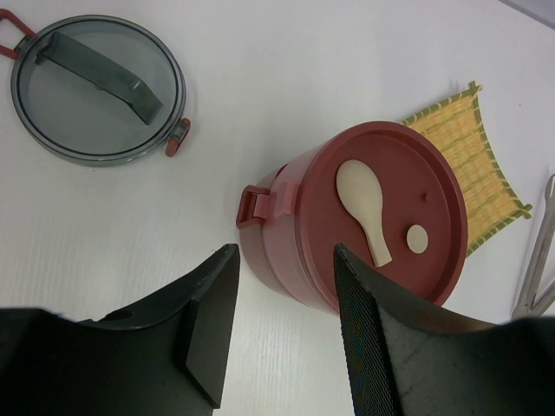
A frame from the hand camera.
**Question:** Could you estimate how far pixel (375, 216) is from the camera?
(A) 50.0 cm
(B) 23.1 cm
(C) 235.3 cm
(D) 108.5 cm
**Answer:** B

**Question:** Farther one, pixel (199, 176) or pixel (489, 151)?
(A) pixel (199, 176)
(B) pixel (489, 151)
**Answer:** B

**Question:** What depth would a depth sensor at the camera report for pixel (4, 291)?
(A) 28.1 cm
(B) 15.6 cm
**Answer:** A

